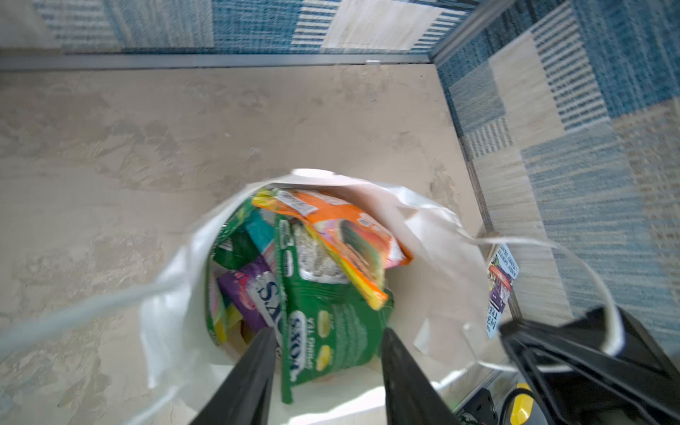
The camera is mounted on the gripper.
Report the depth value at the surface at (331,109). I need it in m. Approximately 0.477 m
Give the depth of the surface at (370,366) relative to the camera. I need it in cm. Approximately 21.5 cm
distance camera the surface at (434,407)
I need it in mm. Approximately 61 mm
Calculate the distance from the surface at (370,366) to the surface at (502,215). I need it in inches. Approximately 23.1 in
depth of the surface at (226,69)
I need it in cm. Approximately 40.5 cm
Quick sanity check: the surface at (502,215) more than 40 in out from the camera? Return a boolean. False
